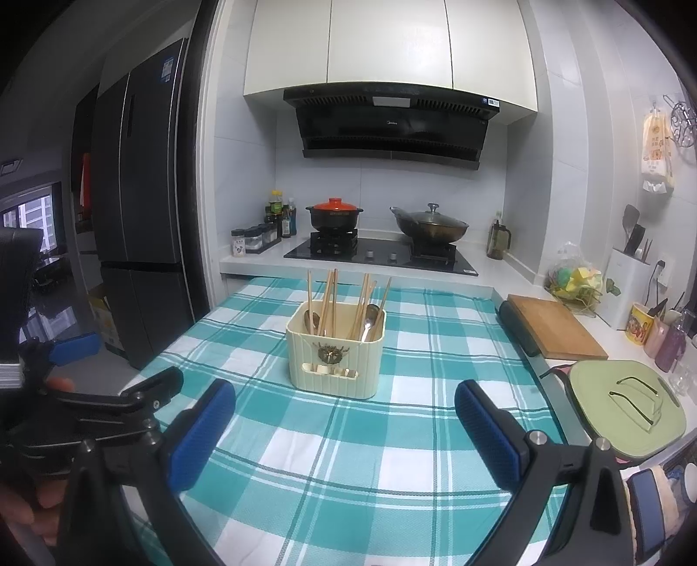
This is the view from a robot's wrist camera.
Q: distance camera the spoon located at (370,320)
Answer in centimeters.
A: 50.0 centimeters.
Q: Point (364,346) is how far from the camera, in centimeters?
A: 39.9 centimeters.
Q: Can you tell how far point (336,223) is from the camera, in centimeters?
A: 108.2 centimeters.
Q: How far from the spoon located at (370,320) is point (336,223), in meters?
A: 0.688 meters.
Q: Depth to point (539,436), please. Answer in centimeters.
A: 6.6 centimeters.
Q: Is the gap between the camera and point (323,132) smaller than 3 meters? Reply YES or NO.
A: YES.
